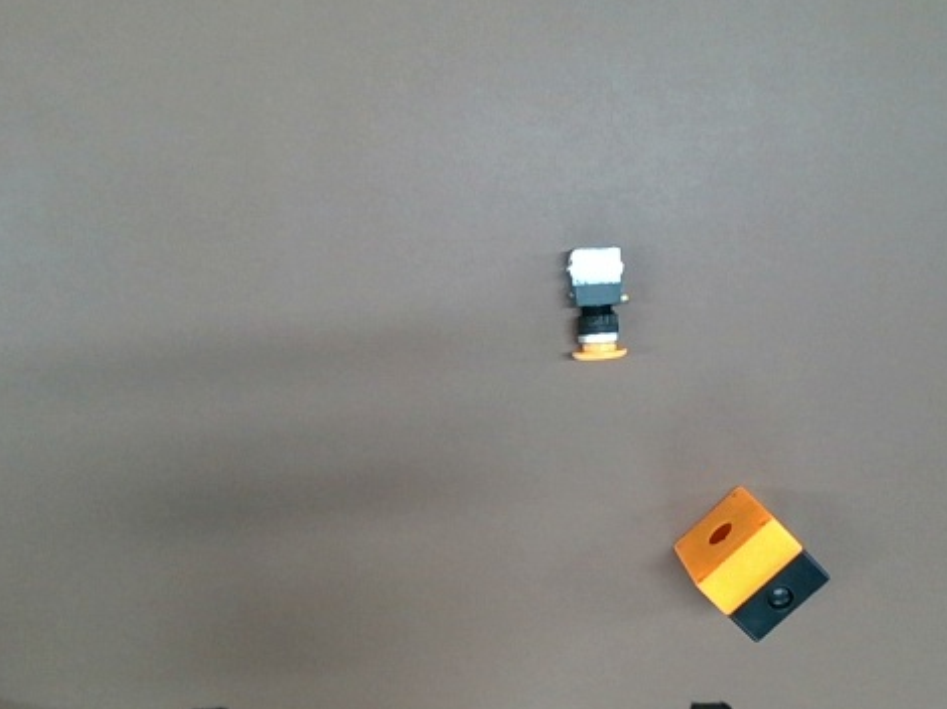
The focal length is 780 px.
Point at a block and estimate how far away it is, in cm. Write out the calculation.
Location: (742, 558)
Opposite edges: (706, 517), (791, 611)
Size in the image = sqrt((791 - 706)^2 + (611 - 517)^2) = 127 px
Real size: about 9.1 cm
Depth = focal length * real size / size in the image = 780 * 9.1 / 127 = 55.9 cm
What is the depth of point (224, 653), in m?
0.619
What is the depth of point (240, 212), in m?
0.537
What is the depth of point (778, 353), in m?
0.572
